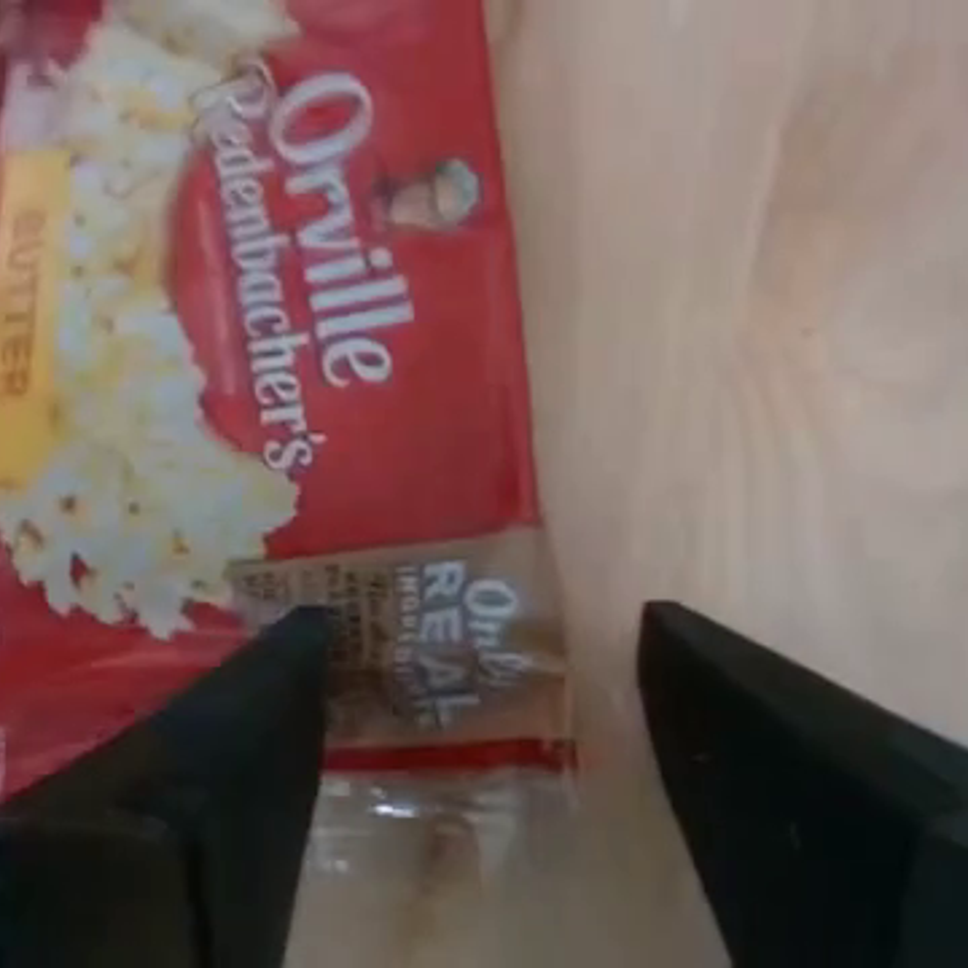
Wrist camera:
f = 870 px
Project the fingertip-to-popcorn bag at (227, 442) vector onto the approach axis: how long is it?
23 mm
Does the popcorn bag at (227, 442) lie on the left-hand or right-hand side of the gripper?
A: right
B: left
B
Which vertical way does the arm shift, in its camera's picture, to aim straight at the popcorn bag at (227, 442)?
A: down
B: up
B
